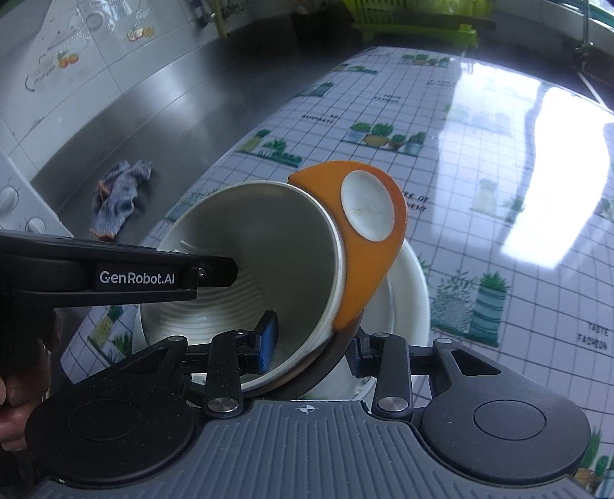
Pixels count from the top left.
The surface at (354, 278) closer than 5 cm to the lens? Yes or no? no
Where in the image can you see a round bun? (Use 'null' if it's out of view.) null
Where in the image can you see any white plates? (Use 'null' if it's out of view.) (406, 306)
